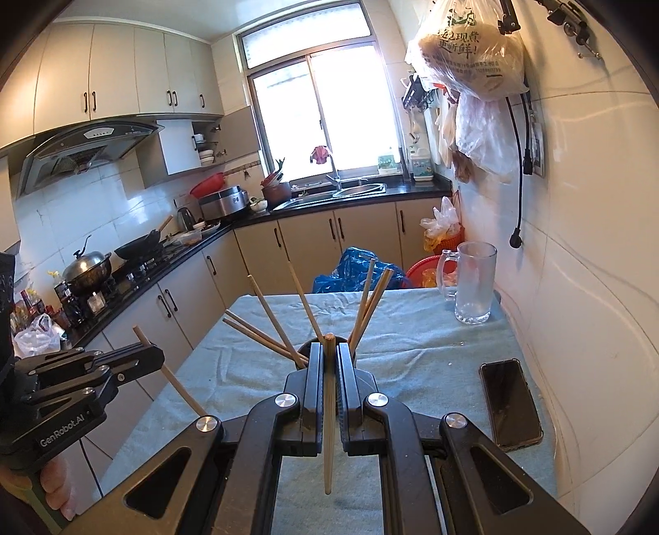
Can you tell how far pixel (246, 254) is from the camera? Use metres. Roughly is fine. About 1.75 metres.
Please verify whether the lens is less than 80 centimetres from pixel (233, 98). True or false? False.
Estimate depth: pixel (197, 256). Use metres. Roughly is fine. About 1.33 metres.
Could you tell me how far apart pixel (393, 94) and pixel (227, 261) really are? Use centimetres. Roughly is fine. About 172 centimetres.
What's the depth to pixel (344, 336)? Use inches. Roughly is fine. About 20 inches.
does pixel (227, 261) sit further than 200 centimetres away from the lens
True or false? False.
